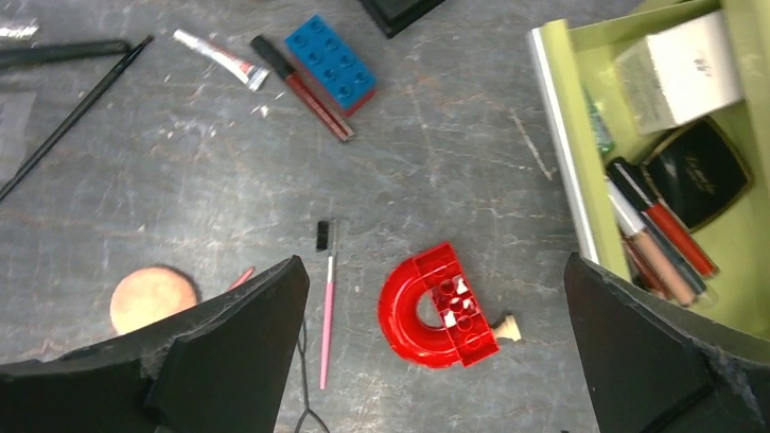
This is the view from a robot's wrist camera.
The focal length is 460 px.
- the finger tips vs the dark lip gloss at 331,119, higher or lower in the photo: lower
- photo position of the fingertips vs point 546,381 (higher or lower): higher
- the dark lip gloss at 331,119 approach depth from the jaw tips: 203 millimetres
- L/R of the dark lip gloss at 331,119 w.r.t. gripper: left
